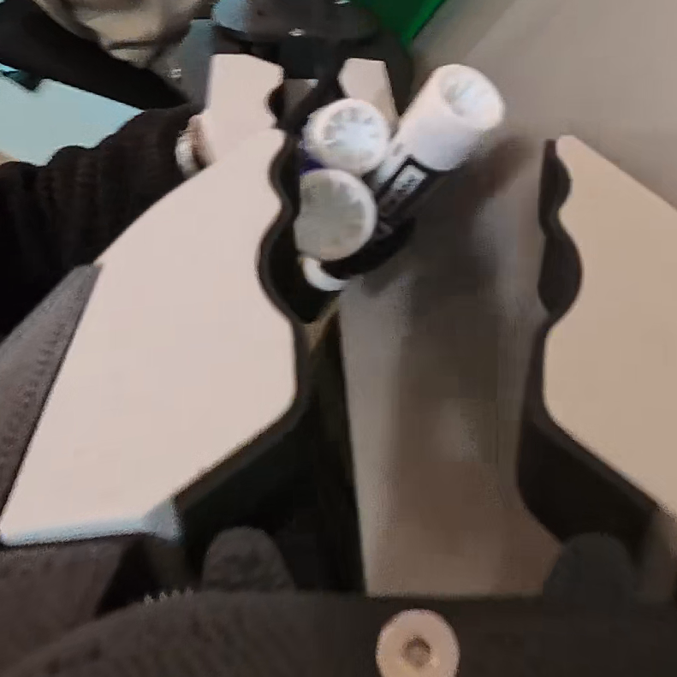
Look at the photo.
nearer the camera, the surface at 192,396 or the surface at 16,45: surface at 192,396
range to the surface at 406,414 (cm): 25.9
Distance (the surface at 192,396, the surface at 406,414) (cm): 18.4
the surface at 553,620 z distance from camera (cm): 5.7
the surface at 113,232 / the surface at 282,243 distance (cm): 37.8
